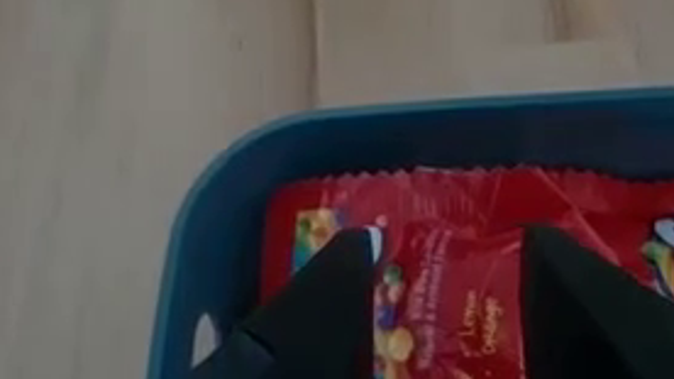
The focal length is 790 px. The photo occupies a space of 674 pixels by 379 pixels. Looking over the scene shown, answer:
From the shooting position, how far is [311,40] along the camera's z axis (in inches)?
9.52

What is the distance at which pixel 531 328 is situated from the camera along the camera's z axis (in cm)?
9.4

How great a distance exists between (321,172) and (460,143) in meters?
0.030

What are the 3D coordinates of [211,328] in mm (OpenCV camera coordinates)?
(-24, 27, 157)

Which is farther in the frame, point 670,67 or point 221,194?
point 670,67

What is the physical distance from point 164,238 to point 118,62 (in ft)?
0.211

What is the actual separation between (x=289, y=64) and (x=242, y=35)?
0.020 m

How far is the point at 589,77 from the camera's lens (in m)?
0.223

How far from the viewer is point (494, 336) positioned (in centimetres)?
13.8

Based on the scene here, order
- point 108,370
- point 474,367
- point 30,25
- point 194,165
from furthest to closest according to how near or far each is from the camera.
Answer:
point 30,25, point 194,165, point 108,370, point 474,367

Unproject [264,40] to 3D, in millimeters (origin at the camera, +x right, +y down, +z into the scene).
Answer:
(-22, -46, 244)

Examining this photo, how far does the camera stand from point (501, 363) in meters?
0.136

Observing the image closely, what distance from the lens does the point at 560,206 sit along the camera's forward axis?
0.153 metres

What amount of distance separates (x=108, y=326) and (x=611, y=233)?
0.127 m

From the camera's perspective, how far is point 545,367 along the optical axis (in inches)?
3.54

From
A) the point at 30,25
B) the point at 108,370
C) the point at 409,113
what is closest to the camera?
the point at 409,113

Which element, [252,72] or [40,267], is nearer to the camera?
[40,267]

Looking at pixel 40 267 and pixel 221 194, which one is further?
pixel 40 267

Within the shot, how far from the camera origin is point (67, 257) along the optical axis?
21.9 cm

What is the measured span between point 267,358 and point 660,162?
0.394 ft

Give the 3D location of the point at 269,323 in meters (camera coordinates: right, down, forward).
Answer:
(-0.006, 0.013, 0.077)

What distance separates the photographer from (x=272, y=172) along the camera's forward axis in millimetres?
164

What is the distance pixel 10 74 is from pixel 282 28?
8.7 centimetres
